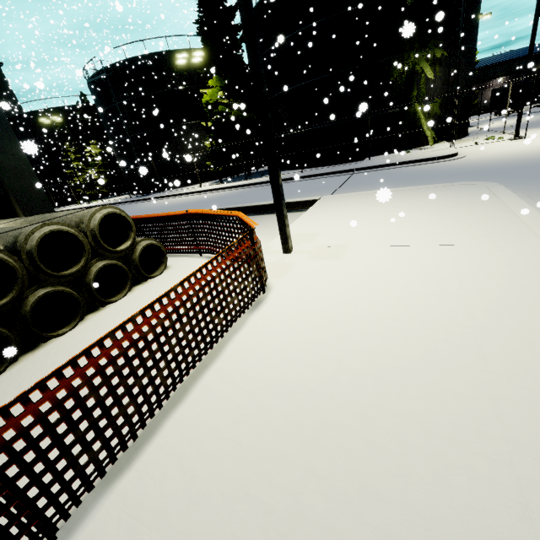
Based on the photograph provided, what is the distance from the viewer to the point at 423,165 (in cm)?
1431

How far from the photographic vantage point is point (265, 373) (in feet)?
9.44

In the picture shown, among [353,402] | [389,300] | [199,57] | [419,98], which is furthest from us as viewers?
[199,57]

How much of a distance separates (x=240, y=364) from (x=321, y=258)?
2.91 meters

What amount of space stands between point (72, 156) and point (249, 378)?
45.2 meters

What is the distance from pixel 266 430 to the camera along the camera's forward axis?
2.29 meters

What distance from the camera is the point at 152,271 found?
6793mm

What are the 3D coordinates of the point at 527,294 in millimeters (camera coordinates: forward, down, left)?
(3232, 288, -3086)

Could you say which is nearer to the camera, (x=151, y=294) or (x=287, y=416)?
(x=287, y=416)

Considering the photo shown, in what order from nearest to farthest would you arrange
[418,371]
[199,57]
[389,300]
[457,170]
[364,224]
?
1. [418,371]
2. [389,300]
3. [364,224]
4. [457,170]
5. [199,57]

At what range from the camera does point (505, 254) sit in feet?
13.5

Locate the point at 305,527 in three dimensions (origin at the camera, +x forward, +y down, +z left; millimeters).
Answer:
(1673, 1597, -217)

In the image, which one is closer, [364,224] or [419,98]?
[364,224]

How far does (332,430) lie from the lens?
2.19 meters

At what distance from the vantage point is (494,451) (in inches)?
72.7

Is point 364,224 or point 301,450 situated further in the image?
point 364,224

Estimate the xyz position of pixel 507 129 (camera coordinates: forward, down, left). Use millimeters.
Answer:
(21781, -11333, -19161)

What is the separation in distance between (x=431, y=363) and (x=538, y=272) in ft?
7.87

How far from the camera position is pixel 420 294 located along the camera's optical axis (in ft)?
11.9

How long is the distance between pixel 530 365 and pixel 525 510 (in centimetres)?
127

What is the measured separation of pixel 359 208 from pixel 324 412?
6860 mm

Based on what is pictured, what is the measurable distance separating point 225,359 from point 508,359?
9.24 feet

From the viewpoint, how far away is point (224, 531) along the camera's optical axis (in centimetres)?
173
